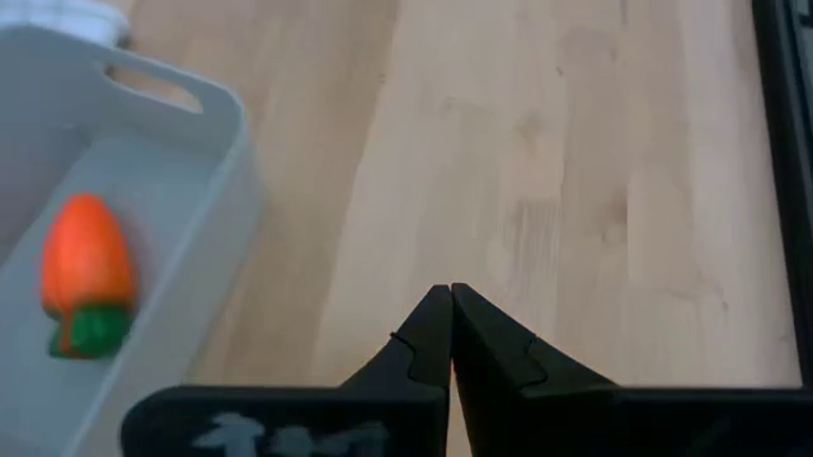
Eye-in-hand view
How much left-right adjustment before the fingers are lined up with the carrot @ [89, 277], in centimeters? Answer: Lining my fingers up with the carrot @ [89, 277] takes a sideways move of 16.9 centimeters to the left.
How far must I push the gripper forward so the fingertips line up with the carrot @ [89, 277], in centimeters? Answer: The remaining forward travel before the fingers are even with the carrot @ [89, 277] is 8.3 centimeters.
